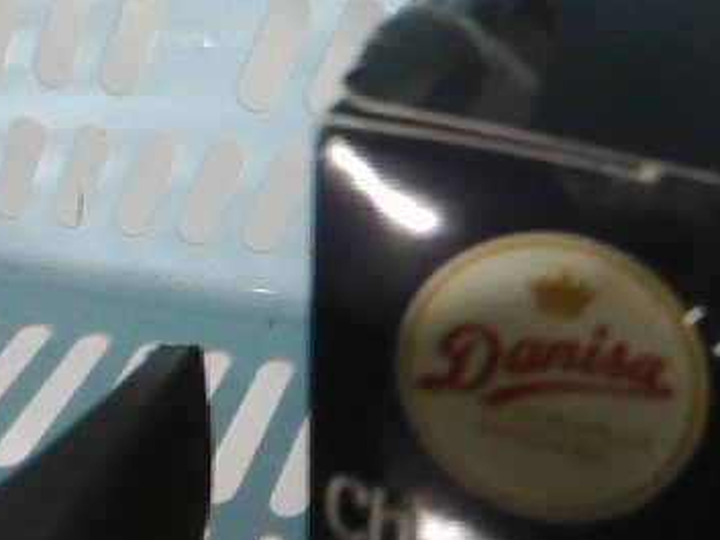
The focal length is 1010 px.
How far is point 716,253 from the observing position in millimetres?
68

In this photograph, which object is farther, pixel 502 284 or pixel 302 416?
pixel 302 416

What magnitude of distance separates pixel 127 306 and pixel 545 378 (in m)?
0.206

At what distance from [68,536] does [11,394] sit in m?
0.178

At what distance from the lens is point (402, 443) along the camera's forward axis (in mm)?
79

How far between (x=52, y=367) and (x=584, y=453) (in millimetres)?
199

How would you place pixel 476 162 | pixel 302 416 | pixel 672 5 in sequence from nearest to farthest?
pixel 476 162
pixel 672 5
pixel 302 416

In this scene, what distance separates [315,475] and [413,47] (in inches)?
1.40

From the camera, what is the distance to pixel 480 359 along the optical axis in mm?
75

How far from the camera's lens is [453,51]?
7.9 centimetres

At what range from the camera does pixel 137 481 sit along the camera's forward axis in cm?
9.1

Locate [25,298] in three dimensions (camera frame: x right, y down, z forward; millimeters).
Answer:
(-86, 7, 270)

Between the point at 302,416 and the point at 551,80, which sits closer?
the point at 551,80

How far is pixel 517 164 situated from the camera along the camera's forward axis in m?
0.068

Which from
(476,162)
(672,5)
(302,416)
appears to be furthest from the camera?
(302,416)

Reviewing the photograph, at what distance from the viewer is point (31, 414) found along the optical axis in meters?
0.241

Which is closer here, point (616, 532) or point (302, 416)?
point (616, 532)

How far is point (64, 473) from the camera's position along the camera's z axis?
3.50 inches

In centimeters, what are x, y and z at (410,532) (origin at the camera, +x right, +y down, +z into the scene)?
(0.4, 2.1, 8.2)

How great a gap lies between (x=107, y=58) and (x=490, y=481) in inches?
7.23

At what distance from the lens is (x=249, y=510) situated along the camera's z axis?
0.709 feet

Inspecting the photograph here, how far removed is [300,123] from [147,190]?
46mm

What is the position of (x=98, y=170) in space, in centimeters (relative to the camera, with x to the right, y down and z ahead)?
(-6.4, -2.5, 25.2)
